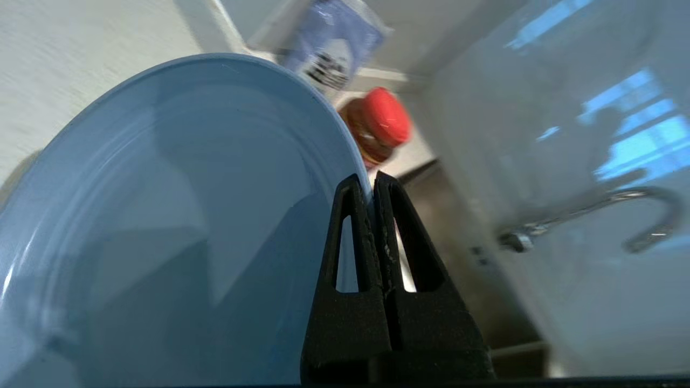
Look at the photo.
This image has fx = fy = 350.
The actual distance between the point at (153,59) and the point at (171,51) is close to 23 millimetres.
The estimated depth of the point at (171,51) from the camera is 373 millimetres.
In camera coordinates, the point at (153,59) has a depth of 358 millimetres.
